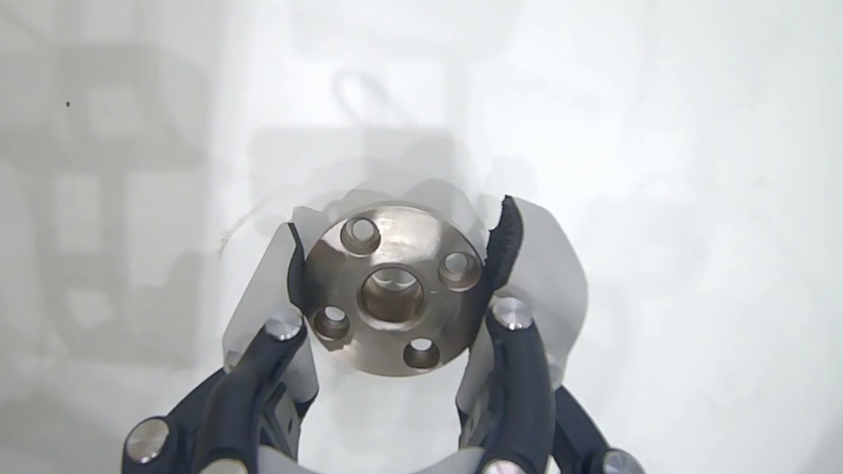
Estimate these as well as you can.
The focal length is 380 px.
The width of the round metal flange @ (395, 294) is 0.045 metres.
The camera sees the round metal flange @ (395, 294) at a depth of 0.101 metres.
